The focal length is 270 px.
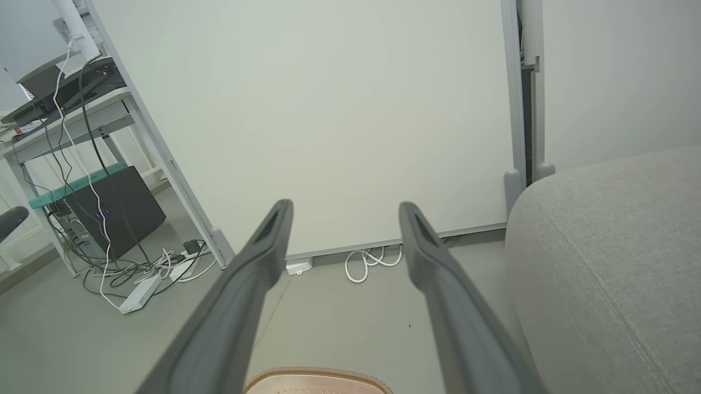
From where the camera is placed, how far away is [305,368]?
473 mm

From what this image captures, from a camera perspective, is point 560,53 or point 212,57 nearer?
point 560,53

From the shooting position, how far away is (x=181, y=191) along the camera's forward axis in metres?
1.065

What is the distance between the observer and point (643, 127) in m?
0.596

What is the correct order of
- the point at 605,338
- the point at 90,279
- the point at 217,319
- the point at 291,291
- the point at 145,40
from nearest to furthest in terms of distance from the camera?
1. the point at 217,319
2. the point at 605,338
3. the point at 145,40
4. the point at 291,291
5. the point at 90,279

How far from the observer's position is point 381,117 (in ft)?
2.257

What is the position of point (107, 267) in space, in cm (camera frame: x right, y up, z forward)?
(-139.8, -42.0, 150.5)

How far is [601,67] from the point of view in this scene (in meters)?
0.559

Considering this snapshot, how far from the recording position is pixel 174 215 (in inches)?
85.07

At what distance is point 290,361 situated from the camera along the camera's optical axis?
670mm

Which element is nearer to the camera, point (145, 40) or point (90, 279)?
point (145, 40)

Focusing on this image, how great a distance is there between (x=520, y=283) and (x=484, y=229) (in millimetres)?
389

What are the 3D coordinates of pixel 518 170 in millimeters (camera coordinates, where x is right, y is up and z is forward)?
(446, 65, 694)

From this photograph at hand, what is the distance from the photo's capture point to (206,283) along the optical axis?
110.9cm

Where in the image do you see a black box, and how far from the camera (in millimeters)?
[110,213], 1586 millimeters

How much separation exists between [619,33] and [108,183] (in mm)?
2354

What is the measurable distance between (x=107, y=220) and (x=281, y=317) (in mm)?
1466

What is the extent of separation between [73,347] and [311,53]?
139.7 centimetres
